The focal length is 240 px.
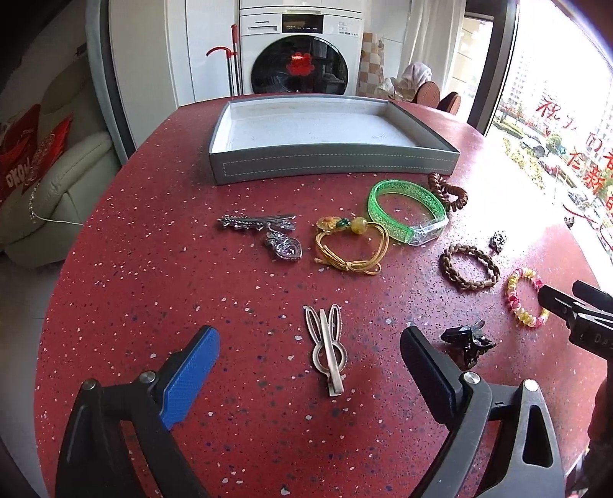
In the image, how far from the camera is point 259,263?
16.6 centimetres

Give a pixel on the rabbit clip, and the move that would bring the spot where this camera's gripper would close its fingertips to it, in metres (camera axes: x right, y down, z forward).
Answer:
[328, 349], offset (0.011, 0.015, -0.003)

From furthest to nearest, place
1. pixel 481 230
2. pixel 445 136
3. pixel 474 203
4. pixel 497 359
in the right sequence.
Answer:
pixel 445 136
pixel 474 203
pixel 481 230
pixel 497 359

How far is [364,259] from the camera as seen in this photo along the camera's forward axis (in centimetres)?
17.1

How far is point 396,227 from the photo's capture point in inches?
6.93

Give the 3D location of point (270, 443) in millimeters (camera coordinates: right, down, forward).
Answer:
(-21, 96, 97)

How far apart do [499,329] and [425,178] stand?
0.625 feet

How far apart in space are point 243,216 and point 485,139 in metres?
0.61

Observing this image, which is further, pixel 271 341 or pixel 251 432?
pixel 271 341

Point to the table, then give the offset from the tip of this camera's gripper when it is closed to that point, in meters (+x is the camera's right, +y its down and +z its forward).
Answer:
(153, 268), offset (-0.124, -0.029, 0.029)

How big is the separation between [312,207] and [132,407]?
0.625 ft

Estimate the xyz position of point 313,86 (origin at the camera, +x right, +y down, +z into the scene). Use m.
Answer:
(0.022, -0.920, 0.992)

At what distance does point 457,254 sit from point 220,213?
8.38 inches

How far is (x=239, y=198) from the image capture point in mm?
208

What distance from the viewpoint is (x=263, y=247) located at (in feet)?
0.57

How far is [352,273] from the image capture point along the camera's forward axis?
6.44 inches

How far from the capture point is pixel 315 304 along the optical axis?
0.15m

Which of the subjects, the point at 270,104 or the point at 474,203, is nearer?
the point at 474,203

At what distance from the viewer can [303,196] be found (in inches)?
8.32
